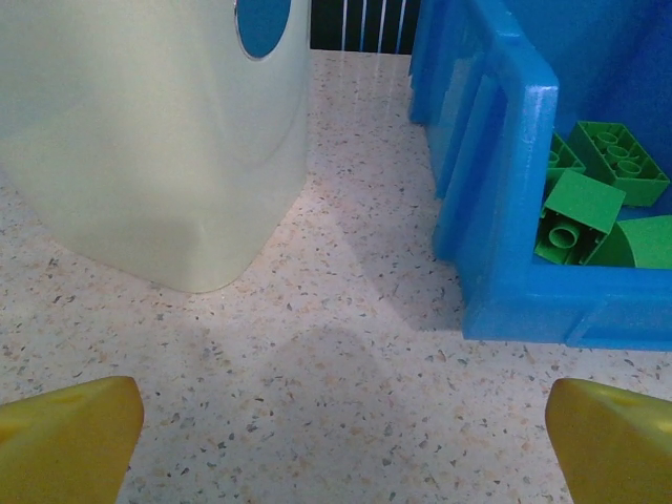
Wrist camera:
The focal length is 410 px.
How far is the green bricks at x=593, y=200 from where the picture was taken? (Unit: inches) Measured from the camera, the green bricks at x=593, y=200 is 8.0 in away.
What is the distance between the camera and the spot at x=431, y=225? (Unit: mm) Along the camera's viewing axis, the spot at x=431, y=225 is 238 mm out.
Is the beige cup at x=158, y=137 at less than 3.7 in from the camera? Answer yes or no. no
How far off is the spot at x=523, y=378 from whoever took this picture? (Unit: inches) The camera is separated from the spot at x=523, y=378 by 7.0 in.
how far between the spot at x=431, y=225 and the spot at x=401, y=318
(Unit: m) Straight-line distance, the spot at x=431, y=225 to the spot at x=401, y=318: 0.068 m.
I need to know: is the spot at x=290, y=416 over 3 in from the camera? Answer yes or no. yes
